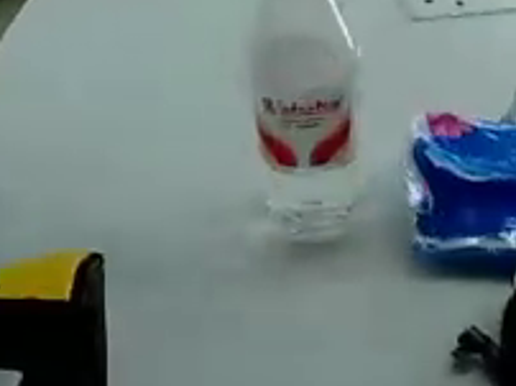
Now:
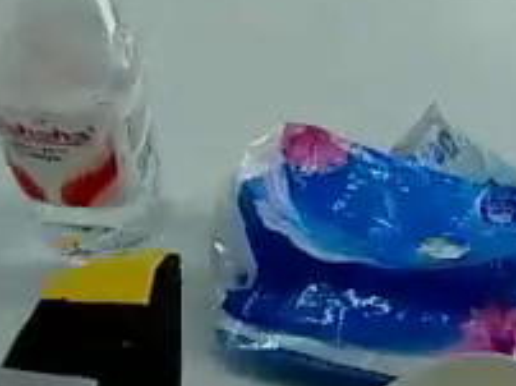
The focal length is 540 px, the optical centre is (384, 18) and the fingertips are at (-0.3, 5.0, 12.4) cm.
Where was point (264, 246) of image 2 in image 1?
[436, 181]
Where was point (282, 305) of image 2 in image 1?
[454, 218]
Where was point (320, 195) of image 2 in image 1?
[463, 148]
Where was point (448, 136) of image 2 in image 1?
out of view
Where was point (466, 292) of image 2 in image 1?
out of view
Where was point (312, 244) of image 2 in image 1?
[467, 171]
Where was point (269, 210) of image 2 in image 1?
[435, 154]
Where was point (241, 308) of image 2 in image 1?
[427, 226]
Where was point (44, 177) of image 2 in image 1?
[300, 144]
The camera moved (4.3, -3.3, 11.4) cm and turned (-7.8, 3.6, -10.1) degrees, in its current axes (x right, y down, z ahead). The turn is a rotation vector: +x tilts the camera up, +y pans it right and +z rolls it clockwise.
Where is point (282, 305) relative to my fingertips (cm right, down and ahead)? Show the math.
Same point in image 1: (454, 218)
Lens distortion: too large to triangulate
Estimated depth ≈ 18.2 cm
Right of the camera ≈ -3.9 cm
Down from the camera ≈ 10.9 cm
Offset = (right, down, depth) - fingertips = (-3.9, 10.9, 18.2) - (-0.3, 5.0, 12.4) = (-3.6, 5.9, 5.8) cm
Between the fingers? no
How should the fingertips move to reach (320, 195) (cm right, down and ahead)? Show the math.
Same point in image 1: (463, 148)
Lens distortion: small
Without the rotation = (463, 148) rotated by (7.8, -3.6, 10.1) degrees = (410, 80)
Shift in y = 80 - 195 = -115 px
Pixels from centre = 80 - 18 = 62 px
Depth = (focal length × move down - pixels from centre × move ahead) / shift = (540 × (-3.3) - 62 × 11.4) / (-115) = (-1782 - 706.8) / (-115) = -2488.8 / (-115) = 21.6 cm
Right of the camera ≈ -2.7 cm
Down from the camera ≈ 7.4 cm
Offset = (right, down, depth) - fingertips = (-2.7, 7.4, 21.6) - (-0.3, 5.0, 12.4) = (-2.4, 2.4, 9.2) cm
Between the fingers? no
